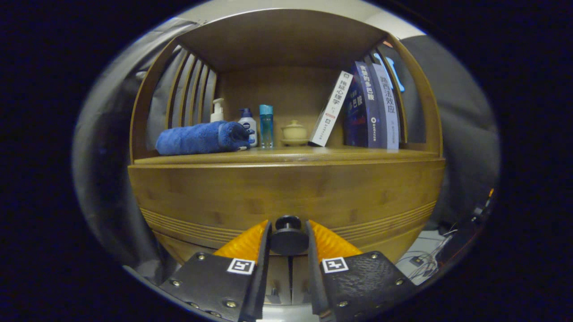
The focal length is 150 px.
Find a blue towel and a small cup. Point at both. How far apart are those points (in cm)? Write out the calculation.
Blue towel: pixel (217, 137), depth ≈ 20.6 cm
Small cup: pixel (293, 131), depth ≈ 38.4 cm
Offset in the image plane ≈ 13.5 cm
Depth offset = 38.4 - 20.6 = 17.8 cm
Straight-line distance = √(offset in the image plane² + depth offset²) = √(13.5² + 17.8²) = 22.3 cm
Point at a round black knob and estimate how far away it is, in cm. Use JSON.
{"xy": [289, 238], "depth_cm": 11.1}
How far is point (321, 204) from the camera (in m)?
0.140
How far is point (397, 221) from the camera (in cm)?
14.9
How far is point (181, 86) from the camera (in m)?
0.239
